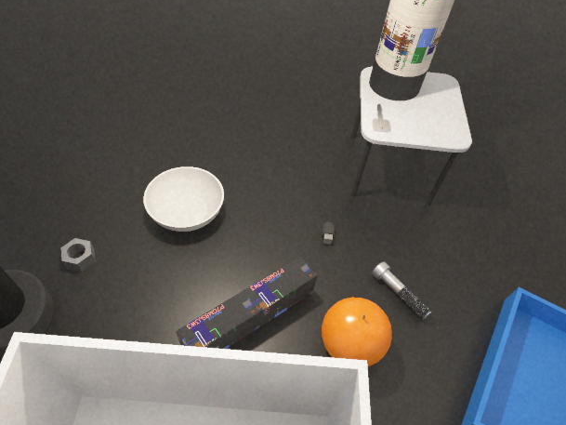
Estimate depth: the key at (380, 122). Reply in plain English.
From the lens, the key at (380, 122) is about 60.7 cm away.
Could you estimate how much farther the bowl at (184, 198) is from the camera than pixel (59, 376)? Reply in plain English.
The bowl at (184, 198) is more remote from the camera than pixel (59, 376) by 24.9 cm.
From the camera, how far is the plug at (328, 232)? Reply in plain English.
The depth at the plug at (328, 232) is 62.9 cm.
Is it the case that pixel (279, 381) is closer to the camera than the tray at (561, 404)? (Y/N)
Y
